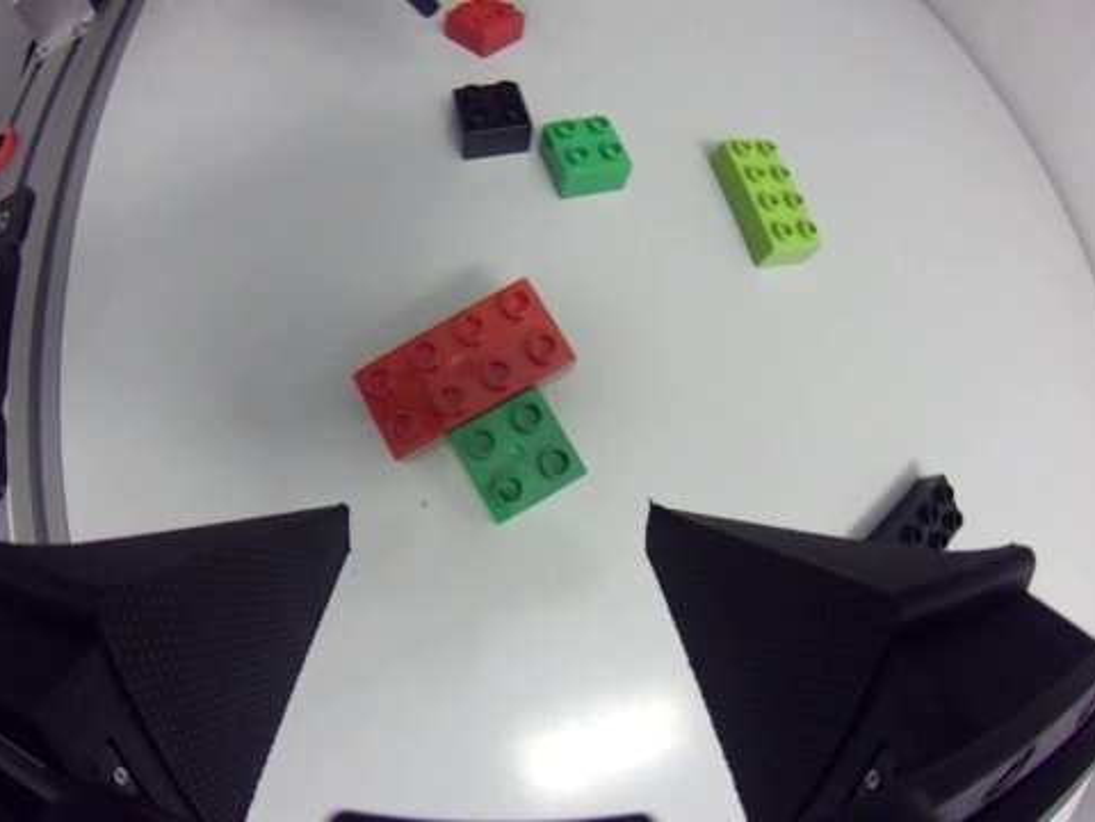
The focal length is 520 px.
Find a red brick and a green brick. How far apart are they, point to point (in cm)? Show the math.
Red brick: pixel (468, 368), depth ≈ 15.8 cm
Green brick: pixel (525, 460), depth ≈ 15.5 cm
Gap across the image ≈ 3.2 cm
Depth gap = 15.8 - 15.5 = 0.3 cm
Distance = √(gap across the image² + depth gap²) = √(3.2² + 0.3²) = 3.2 cm
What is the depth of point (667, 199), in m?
0.225
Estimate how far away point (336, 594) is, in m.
0.174
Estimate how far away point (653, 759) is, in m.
0.163
